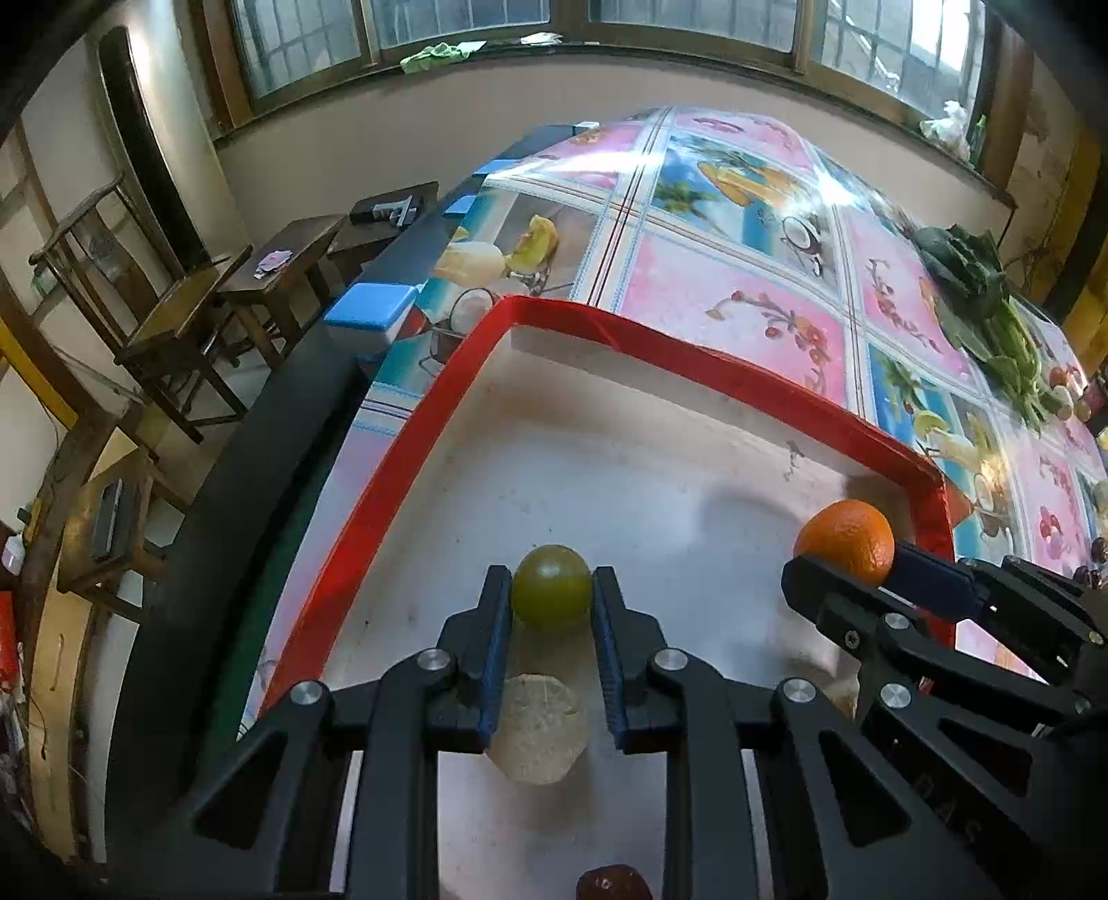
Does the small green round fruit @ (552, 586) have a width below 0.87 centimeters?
no
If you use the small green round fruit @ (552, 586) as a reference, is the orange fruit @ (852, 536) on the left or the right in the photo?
right
